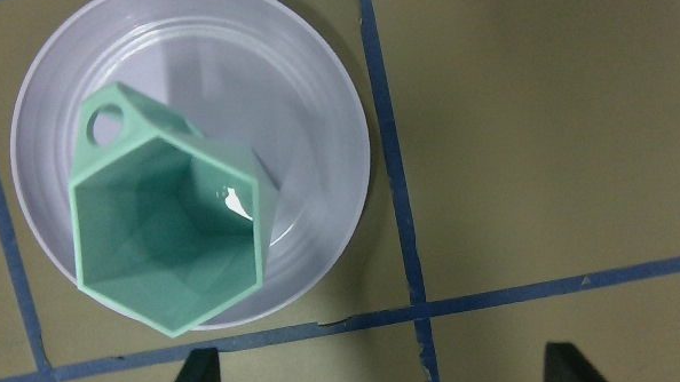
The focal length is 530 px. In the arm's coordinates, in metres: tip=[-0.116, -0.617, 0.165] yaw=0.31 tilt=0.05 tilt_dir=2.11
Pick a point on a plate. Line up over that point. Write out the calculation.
Plate: pixel (211, 47)
Going straight down, the gripper lands at: (363, 244)
Offset right in the picture ≈ -0.085 m
Offset up in the picture ≈ 0.119 m
Picture right, in the arm's axes = (cos(yaw), sin(yaw)) = (cos(0.31), sin(0.31)) = (0.952, 0.305)
Picture up, in the arm's axes = (-sin(yaw), cos(yaw)) = (-0.305, 0.952)
Move = offset right · picture right + offset up · picture up = -0.085 · (0.952, 0.305) + 0.119 · (-0.305, 0.952) = (-0.117, 0.087) m
New position = tip + move = (-0.116, -0.617) + (-0.117, 0.087) = (-0.233, -0.530) m
Length of the move = √((-0.117)² + 0.087²) = 0.146 m
Already lined up (within 0.02 m)? 0.146 ≥ 0.02, so no
